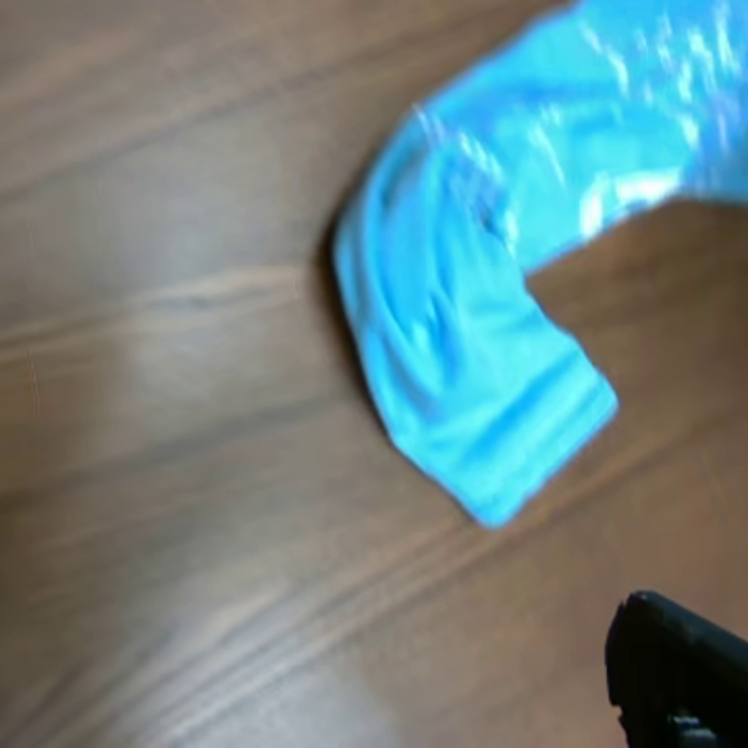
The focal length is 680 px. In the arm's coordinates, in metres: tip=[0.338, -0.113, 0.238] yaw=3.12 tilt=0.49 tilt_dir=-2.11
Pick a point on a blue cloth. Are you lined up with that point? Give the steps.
Blue cloth: at (651, 100)
Going straight down, the gripper lands at: (162, 427)
Error right in the picture ≈ 0.257 m
Error up in the picture ≈ 0.177 m
Picture right, in the arm's axes = (cos(yaw), sin(yaw)) = (cos(3.12), sin(3.12)) = (-1.000, 0.022)
Picture up, in the arm's axes = (-sin(yaw), cos(yaw)) = (-0.022, -1.000)
Move = error right * picture right + error up * picture up = 0.257 * (-1.000, 0.022) + 0.177 * (-0.022, -1.000) = (-0.261, -0.171) m
New position = tip + move = (0.338, -0.113) + (-0.261, -0.171) = (0.077, -0.284) m
Distance to move = sqrt((-0.261)^2 + (-0.171)^2) = 0.312 m
Lined up (within 0.02 m)? 0.312 >= 0.02, so no
